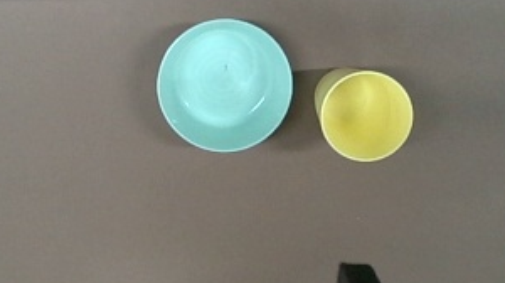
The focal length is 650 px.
Which 3D move takes the mint-green bowl located at (x=223, y=74) to the cup located at (x=361, y=106), stated as camera left/right, up/down and forward/back distances? Use centimeters. No need to be exact. Positive means right and down and forward.
(12, 3, -4)
Is the mint-green bowl located at (x=223, y=74) narrow enough to fit between the fingers when they open to 8 centimeters?
No
